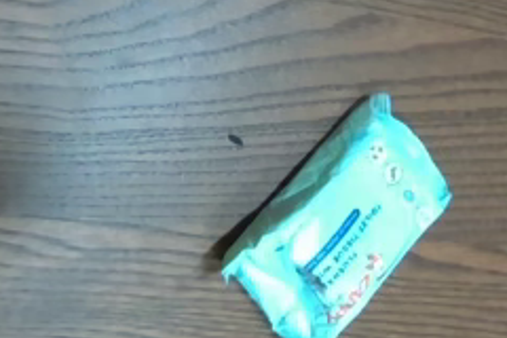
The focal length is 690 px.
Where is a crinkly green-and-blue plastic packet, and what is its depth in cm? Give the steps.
Location: (326, 241)
Edge pixels: (266, 311), (418, 142)
Apparent size = sqrt((418 - 266)^2 + (311 - 142)^2) = 227 px
Physical size ≈ 11.9 cm
Depth = focal length * physical size / apparent size = 690 * 11.9 / 227 = 36.2 cm
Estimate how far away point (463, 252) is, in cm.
39.8
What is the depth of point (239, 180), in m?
0.348
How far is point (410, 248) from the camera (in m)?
0.359
